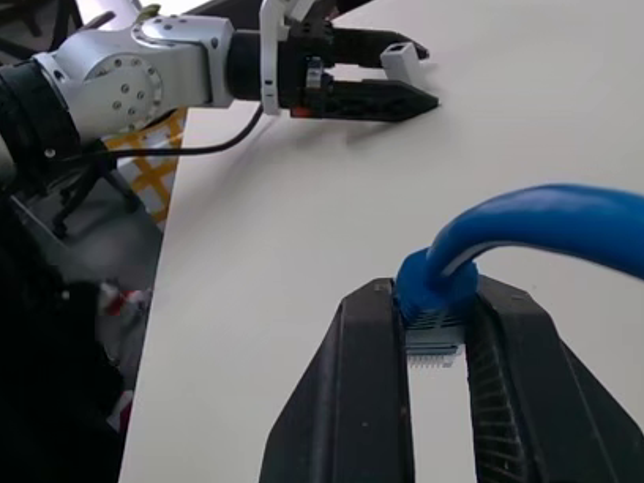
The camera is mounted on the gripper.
- Can you estimate how far the spot at pixel [359, 149] is from the spot at pixel [376, 352]?
(A) 34 cm
(B) 48 cm
- (A)
- Let me know the depth of the spot at pixel [245, 190].
(A) 42 cm
(B) 27 cm
- (A)
- Could you estimate how far the spot at pixel [294, 11] is from the camera?
(A) 74 cm
(B) 132 cm
(C) 23 cm
(D) 41 cm
- (D)
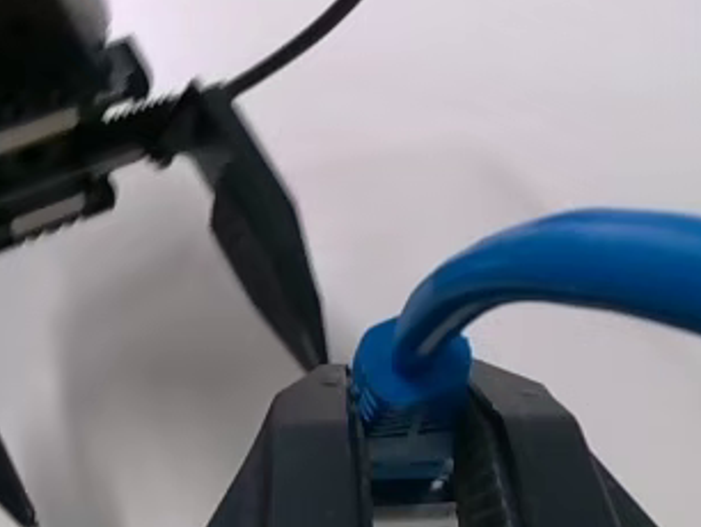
- Can you estimate how far the spot at pixel [454, 374] is from the spot at pixel [546, 438]?
- 1 cm
- Let me know the depth of the spot at pixel [92, 88].
(A) 42 cm
(B) 9 cm
(C) 19 cm
- (C)
- Could you estimate how far the spot at pixel [408, 312] is from the camera?
(A) 8 cm
(B) 4 cm
(C) 2 cm
(D) 14 cm
- (A)
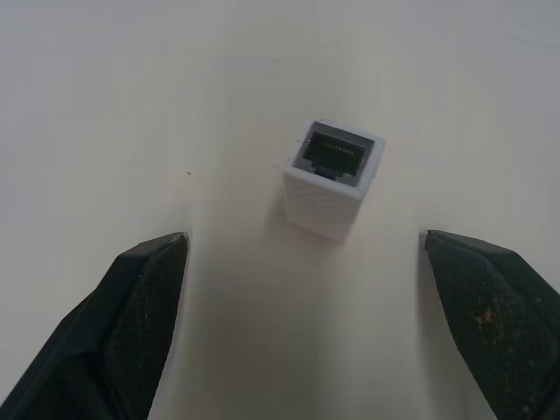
- Can you estimate how far the spot at pixel [318, 101] is from the white coupler @ [334, 178]?
(A) 5 cm
(B) 3 cm
- (A)
- Let me know the depth of the white coupler @ [334, 178].
(A) 4 cm
(B) 8 cm
- (B)
- Could you estimate how far the spot at pixel [451, 308] is from the camera?
(A) 3 cm
(B) 8 cm
(C) 5 cm
- (B)
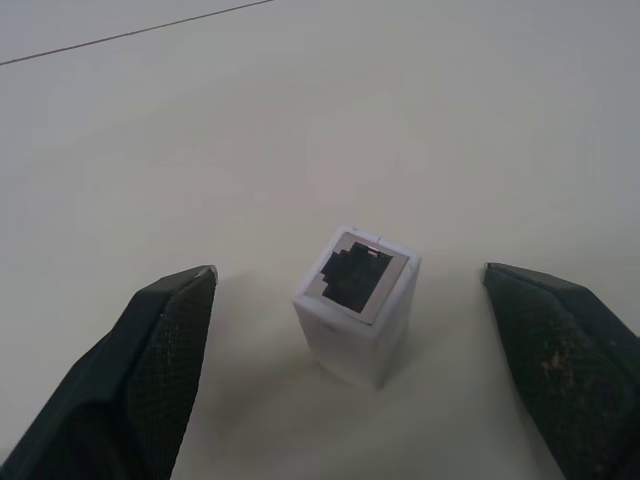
- Can you estimate how far the spot at pixel [402, 296] is from the white coupler @ [356, 303]?
- 1 cm
- Let me know the depth of the white coupler @ [356, 303].
(A) 8 cm
(B) 26 cm
(C) 45 cm
(D) 14 cm
- (A)
- Could you estimate how far the spot at pixel [359, 264] is from the camera?
(A) 9 cm
(B) 13 cm
- (A)
